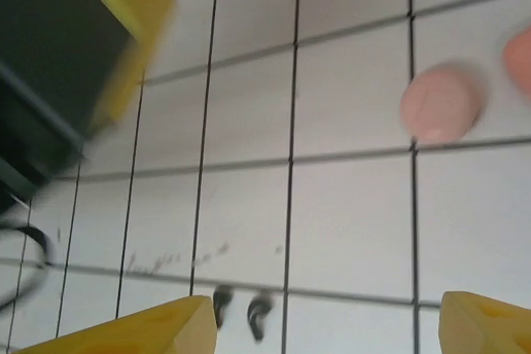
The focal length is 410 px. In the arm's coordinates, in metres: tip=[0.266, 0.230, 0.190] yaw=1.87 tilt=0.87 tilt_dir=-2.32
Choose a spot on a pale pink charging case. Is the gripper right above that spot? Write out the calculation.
Pale pink charging case: at (440, 103)
Going straight down, the gripper lands at: (477, 286)
Offset right in the picture ≈ -0.005 m
Offset up in the picture ≈ 0.109 m
Picture right, in the arm's axes = (cos(yaw), sin(yaw)) = (cos(1.87), sin(1.87)) = (-0.295, 0.956)
Picture up, in the arm's axes = (-sin(yaw), cos(yaw)) = (-0.956, -0.295)
Move = offset right × picture right + offset up × picture up = -0.005 × (-0.295, 0.956) + 0.109 × (-0.956, -0.295) = (-0.103, -0.037) m
Goal = tip + move = (0.266, 0.230) + (-0.103, -0.037) = (0.163, 0.193) m
Length of the move = √((-0.103)² + (-0.037)²) = 0.109 m
Lined up (within 0.02 m)? 0.109 ≥ 0.02, so no
